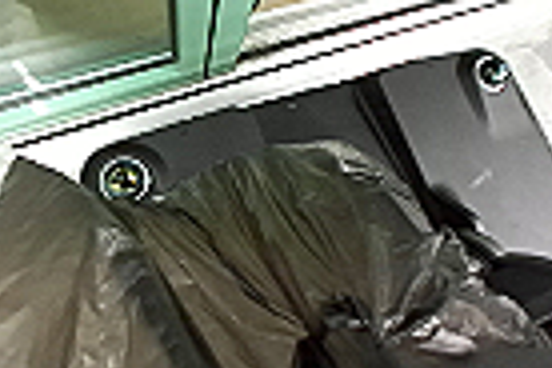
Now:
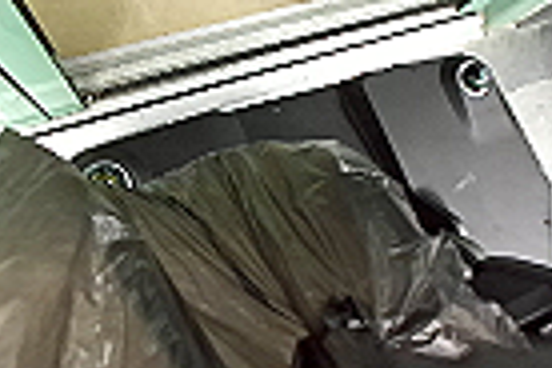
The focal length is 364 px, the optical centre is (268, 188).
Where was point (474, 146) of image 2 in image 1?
[490, 142]
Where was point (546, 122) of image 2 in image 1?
out of view
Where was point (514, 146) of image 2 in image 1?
[532, 142]
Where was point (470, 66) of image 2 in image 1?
[486, 62]
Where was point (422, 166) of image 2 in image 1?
[437, 162]
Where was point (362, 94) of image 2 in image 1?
[377, 89]
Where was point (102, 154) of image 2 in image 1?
[121, 149]
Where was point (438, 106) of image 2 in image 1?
[454, 101]
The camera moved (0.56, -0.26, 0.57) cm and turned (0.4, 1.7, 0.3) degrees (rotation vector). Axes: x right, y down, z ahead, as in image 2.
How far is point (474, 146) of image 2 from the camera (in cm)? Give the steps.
In image 1: (490, 142)
Lens distortion: small
Without the rotation = (490, 142) rotated by (-0.4, -1.7, -0.3) degrees = (475, 144)
Parallax in y = 144 - 146 = -2 px, too small to triangulate
Depth ~ 53.5 cm
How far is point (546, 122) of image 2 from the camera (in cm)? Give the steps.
In image 1: out of view, so can't triangulate
Depth ~ 95.3 cm
